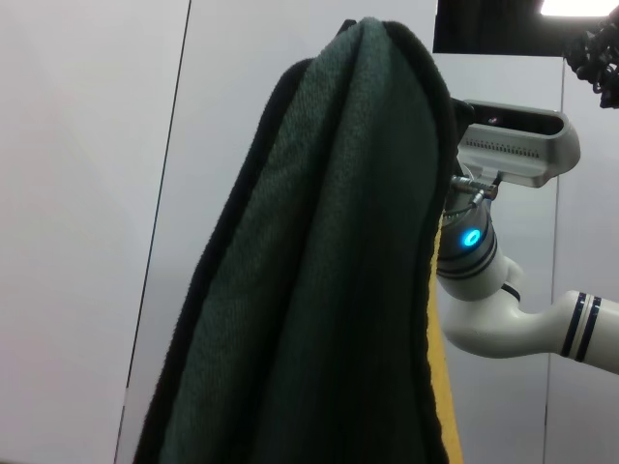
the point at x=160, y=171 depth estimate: 813 millimetres
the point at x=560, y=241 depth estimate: 1235 millimetres
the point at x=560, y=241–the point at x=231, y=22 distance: 805 millimetres
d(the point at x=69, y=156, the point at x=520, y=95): 1106 millimetres
